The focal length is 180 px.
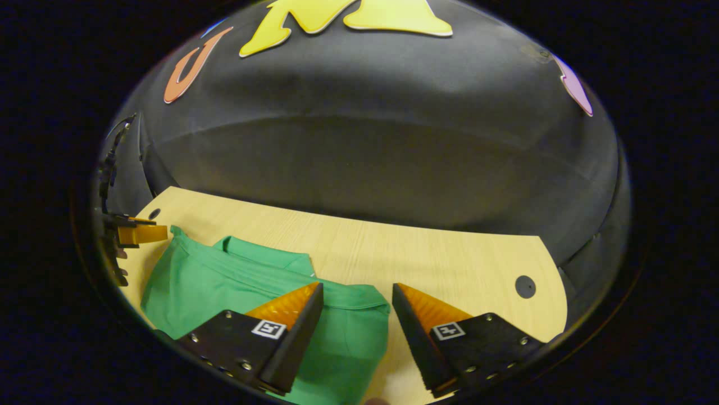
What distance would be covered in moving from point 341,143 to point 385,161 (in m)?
0.068

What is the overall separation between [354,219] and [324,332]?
222 mm

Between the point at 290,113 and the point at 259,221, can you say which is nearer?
the point at 290,113

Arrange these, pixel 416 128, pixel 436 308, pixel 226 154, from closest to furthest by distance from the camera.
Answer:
1. pixel 436 308
2. pixel 416 128
3. pixel 226 154

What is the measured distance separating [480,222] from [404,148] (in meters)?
0.215

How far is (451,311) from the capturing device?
8.6cm

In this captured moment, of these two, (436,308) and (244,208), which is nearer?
(436,308)

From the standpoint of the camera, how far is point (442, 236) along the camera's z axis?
28.1cm

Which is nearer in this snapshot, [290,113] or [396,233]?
[290,113]

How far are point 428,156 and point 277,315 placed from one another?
25.5 centimetres

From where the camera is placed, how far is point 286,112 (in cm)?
21.4

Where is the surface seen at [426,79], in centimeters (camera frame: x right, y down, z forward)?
(8.1, -17.9, 15.8)

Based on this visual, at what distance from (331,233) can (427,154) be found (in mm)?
193

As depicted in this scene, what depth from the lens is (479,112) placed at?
0.550ft

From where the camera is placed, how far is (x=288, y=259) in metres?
0.216

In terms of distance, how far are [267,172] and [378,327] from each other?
0.311 meters

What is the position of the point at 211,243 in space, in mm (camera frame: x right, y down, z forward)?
(-249, 69, 222)

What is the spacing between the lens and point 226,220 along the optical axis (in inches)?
10.95

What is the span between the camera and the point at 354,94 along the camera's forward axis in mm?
189

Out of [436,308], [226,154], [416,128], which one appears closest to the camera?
[436,308]

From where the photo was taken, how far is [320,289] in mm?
136

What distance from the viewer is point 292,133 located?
0.235m

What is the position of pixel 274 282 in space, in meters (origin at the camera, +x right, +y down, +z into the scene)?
(-0.102, 0.101, 0.183)
